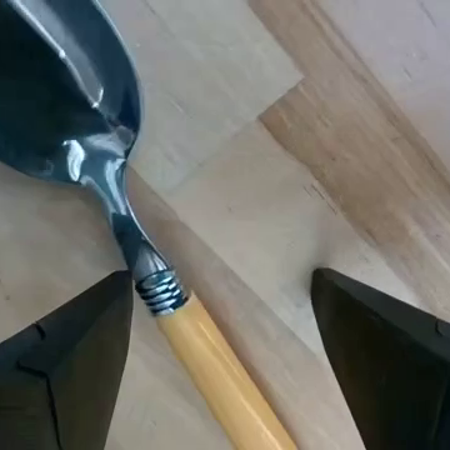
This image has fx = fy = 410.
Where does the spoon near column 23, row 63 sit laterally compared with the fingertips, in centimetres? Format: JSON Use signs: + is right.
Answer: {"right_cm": -4.5}
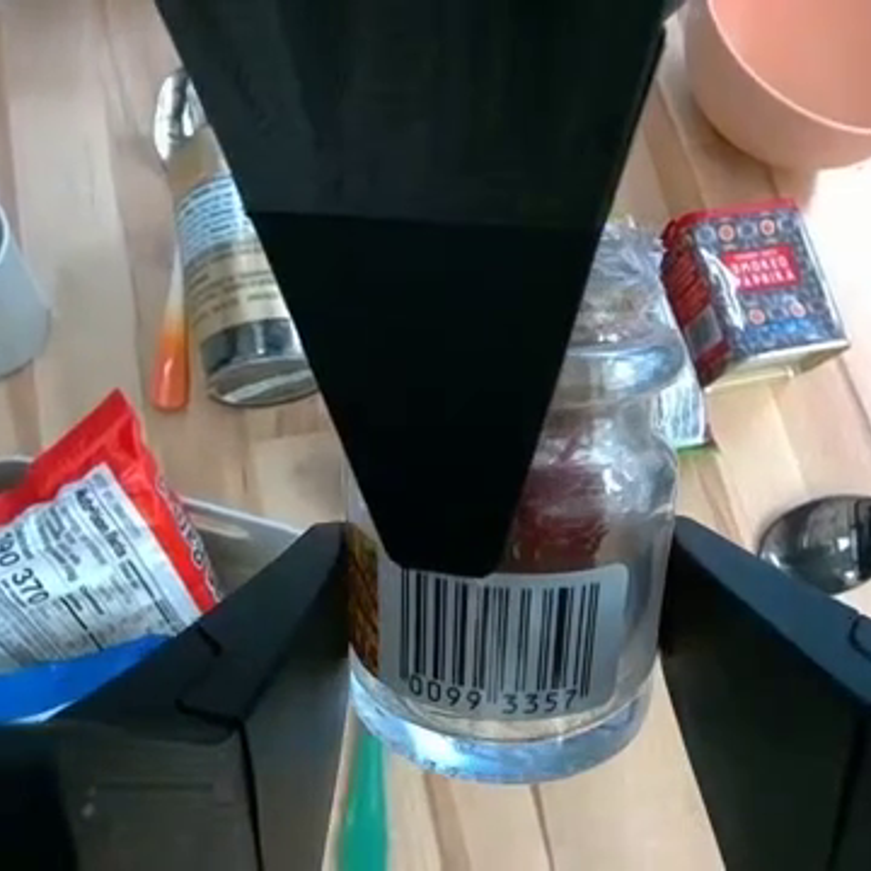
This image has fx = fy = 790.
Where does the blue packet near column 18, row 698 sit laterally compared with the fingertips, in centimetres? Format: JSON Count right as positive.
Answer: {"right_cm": -12.9}
